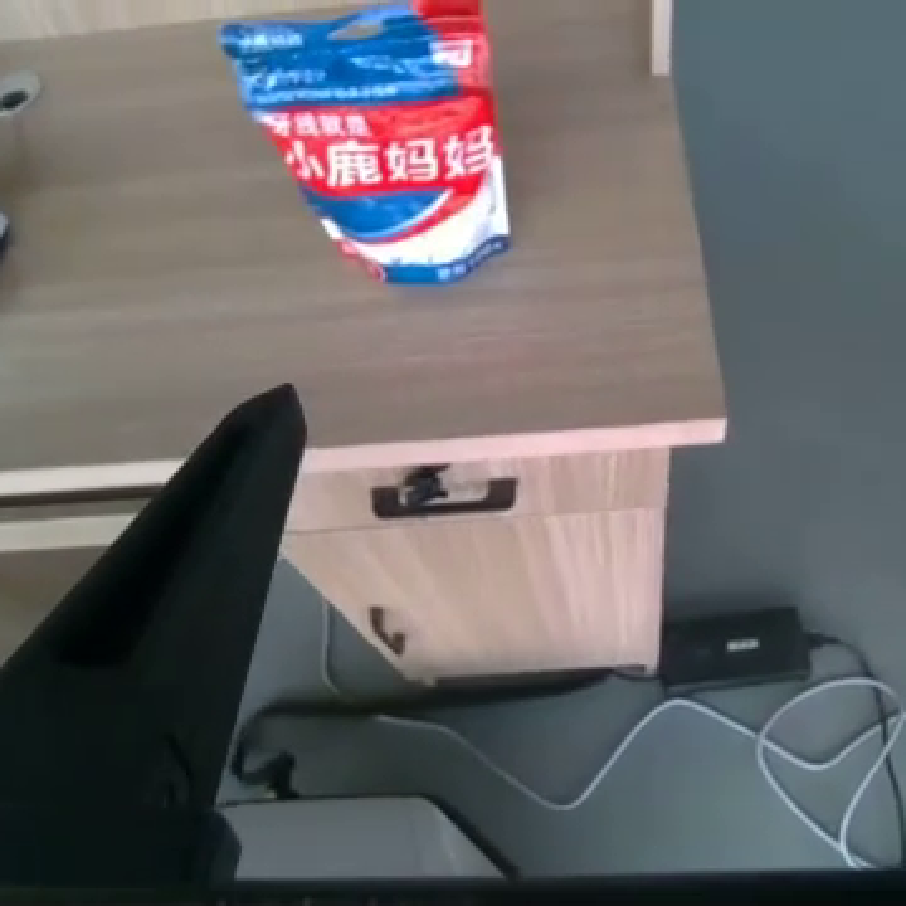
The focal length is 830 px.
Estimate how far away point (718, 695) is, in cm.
114.3
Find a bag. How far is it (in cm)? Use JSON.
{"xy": [366, 86], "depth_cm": 46.8}
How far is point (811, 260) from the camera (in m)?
1.531
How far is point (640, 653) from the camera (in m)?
1.040
